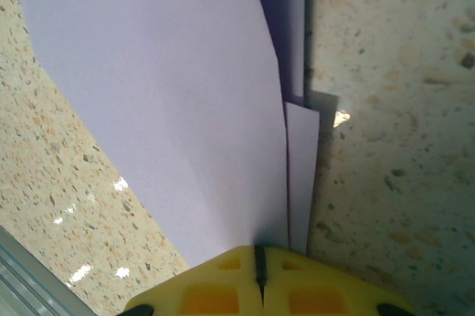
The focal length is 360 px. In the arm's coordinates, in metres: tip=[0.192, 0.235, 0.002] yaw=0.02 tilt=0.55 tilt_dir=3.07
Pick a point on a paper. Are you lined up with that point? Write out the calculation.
Paper: at (301, 120)
Spot straight below the gripper: (265, 264)
Error right in the picture ≈ 0.010 m
Error up in the picture ≈ 0.043 m
Picture right, in the arm's axes = (cos(yaw), sin(yaw)) = (cos(0.02), sin(0.02)) = (1.000, 0.020)
Picture up, in the arm's axes = (-sin(yaw), cos(yaw)) = (-0.020, 1.000)
Move = error right × picture right + error up × picture up = 0.010 × (1.000, 0.020) + 0.043 × (-0.020, 1.000) = (0.009, 0.043) m
Goal = tip + move = (0.192, 0.235) + (0.009, 0.043) = (0.201, 0.278) m
Length of the move = √(0.009² + 0.043²) = 0.044 m
Lined up (within 0.02 m)? 0.044 ≥ 0.02, so no
